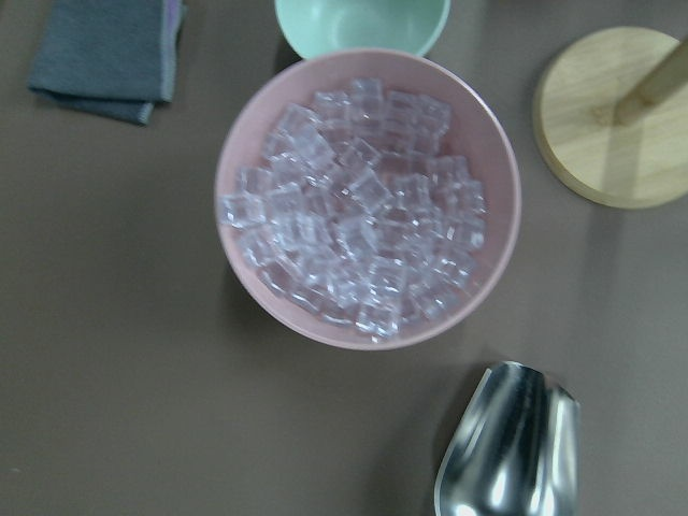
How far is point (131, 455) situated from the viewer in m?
0.406

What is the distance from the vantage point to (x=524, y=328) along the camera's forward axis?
400mm

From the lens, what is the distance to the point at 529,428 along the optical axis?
338 millimetres

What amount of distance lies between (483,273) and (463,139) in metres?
0.097

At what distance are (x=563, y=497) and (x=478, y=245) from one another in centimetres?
17.8

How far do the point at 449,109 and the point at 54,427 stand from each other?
1.319ft

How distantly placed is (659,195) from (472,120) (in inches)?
7.20

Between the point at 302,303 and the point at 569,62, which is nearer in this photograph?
the point at 302,303

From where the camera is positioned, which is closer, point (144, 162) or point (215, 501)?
point (215, 501)

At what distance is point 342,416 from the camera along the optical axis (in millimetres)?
400

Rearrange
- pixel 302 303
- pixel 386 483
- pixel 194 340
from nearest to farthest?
pixel 302 303 < pixel 386 483 < pixel 194 340

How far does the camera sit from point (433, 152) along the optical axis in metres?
0.360

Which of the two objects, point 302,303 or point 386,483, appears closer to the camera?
point 302,303

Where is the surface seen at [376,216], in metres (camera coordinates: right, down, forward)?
(0.023, -0.029, 0.366)

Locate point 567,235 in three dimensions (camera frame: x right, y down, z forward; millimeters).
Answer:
(183, -17, 410)

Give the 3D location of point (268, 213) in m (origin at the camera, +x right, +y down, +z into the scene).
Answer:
(-0.055, -0.030, 0.352)

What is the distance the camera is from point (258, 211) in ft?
1.130

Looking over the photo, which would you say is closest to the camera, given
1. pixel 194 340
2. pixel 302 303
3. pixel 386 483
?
pixel 302 303

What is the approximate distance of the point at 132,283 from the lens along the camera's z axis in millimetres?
419

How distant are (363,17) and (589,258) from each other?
0.278 meters

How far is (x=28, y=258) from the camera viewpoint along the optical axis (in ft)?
1.404

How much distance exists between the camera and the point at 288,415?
0.405 metres

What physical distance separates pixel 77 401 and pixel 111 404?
2.9cm
